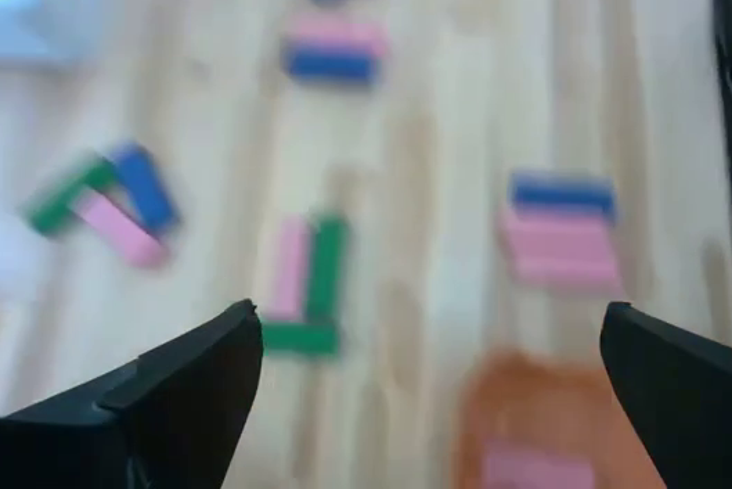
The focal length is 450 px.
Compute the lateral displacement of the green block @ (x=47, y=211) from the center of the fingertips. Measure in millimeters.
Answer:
Left 285 mm
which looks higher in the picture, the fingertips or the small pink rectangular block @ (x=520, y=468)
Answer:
The fingertips
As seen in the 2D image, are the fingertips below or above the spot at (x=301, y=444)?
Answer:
Above
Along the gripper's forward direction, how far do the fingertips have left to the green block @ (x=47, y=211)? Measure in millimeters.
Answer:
241 mm
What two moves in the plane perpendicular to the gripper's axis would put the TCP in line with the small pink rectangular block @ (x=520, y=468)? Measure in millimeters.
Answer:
Right 77 mm; down 195 mm
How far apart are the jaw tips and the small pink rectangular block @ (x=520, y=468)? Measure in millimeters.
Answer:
251 mm
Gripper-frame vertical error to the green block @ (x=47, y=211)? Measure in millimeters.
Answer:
Down 40 mm
